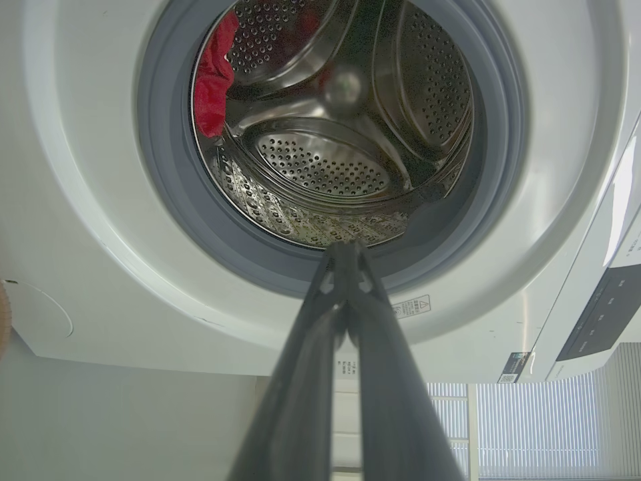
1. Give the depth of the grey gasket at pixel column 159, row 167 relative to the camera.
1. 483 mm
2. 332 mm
2.
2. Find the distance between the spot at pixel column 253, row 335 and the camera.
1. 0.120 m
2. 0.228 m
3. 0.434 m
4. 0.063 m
3.
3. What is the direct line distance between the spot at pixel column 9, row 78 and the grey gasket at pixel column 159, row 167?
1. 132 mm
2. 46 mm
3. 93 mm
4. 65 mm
1.
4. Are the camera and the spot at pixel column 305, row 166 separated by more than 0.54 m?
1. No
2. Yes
2.
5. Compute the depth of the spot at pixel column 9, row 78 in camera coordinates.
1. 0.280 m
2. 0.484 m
1.
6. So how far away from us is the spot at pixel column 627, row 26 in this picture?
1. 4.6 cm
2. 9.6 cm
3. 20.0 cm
3.
